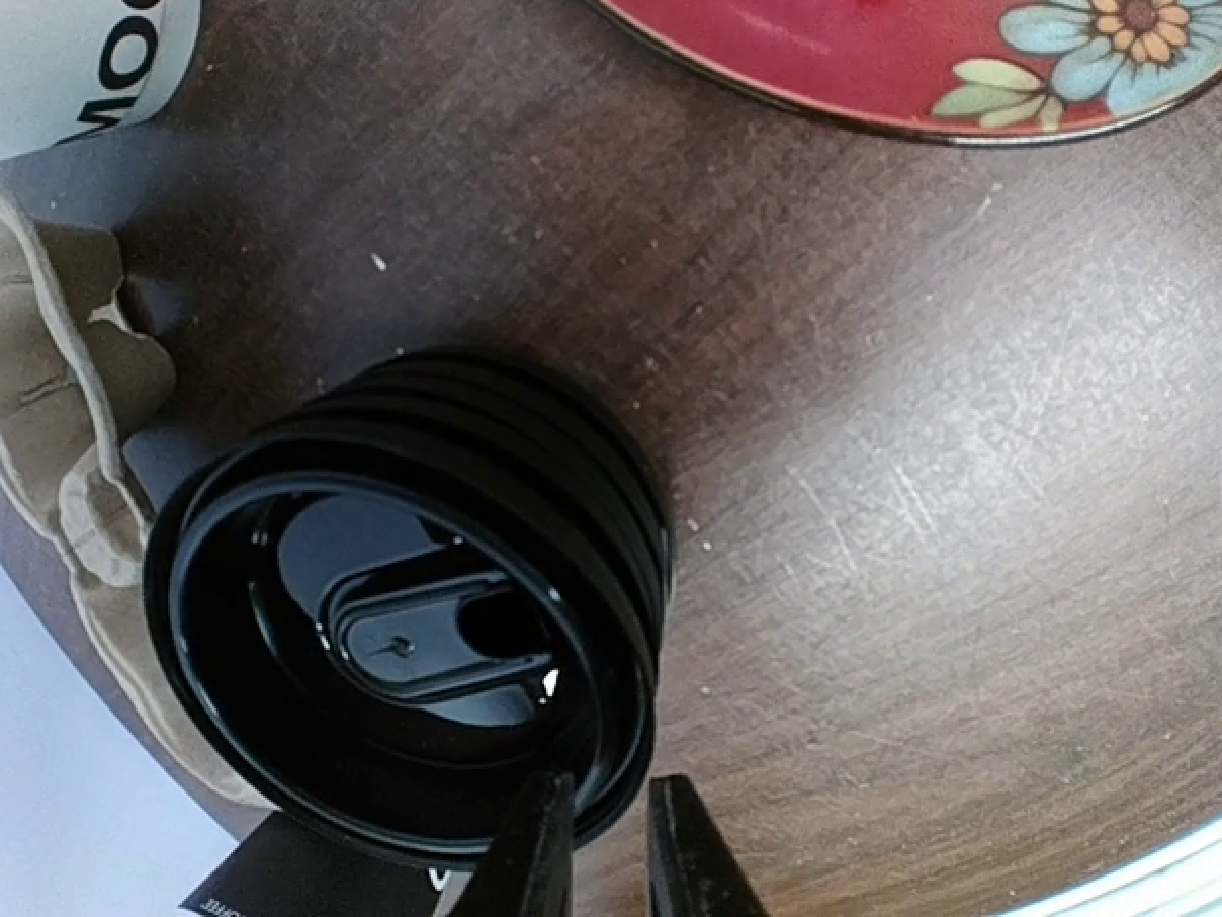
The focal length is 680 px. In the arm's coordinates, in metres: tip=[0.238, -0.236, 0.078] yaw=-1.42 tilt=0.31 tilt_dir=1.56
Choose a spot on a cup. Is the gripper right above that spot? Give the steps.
Cup: at (79, 25)
Spot straight below the gripper: (617, 785)
Offset right in the picture ≈ -0.132 m
Offset up in the picture ≈ 0.134 m
Picture right, in the arm's axes = (cos(yaw), sin(yaw)) = (cos(-1.42), sin(-1.42)) = (0.150, -0.989)
Picture up, in the arm's axes = (-sin(yaw), cos(yaw)) = (0.989, 0.150)
Move = offset right × picture right + offset up × picture up = -0.132 × (0.150, -0.989) + 0.134 × (0.989, 0.150) = (0.113, 0.151) m
Target = tip + move = (0.238, -0.236) + (0.113, 0.151) = (0.351, -0.085) m
Distance to move = √(0.113² + 0.151²) = 0.189 m
Lined up (within 0.02 m)? 0.189 ≥ 0.02, so no
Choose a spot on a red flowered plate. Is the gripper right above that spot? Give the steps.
Red flowered plate: at (929, 41)
Spot straight below the gripper: (617, 785)
Offset right in the picture ≈ 0.037 m
Offset up in the picture ≈ 0.114 m
Picture right, in the arm's axes = (cos(yaw), sin(yaw)) = (cos(-1.42), sin(-1.42)) = (0.150, -0.989)
Picture up, in the arm's axes = (-sin(yaw), cos(yaw)) = (0.989, 0.150)
Move = offset right × picture right + offset up × picture up = 0.037 × (0.150, -0.989) + 0.114 × (0.989, 0.150) = (0.118, -0.019) m
Target = tip + move = (0.238, -0.236) + (0.118, -0.019) = (0.356, -0.255) m
Distance to move = √(0.118² + (-0.019)²) = 0.120 m
Lined up (within 0.02 m)? 0.120 ≥ 0.02, so no
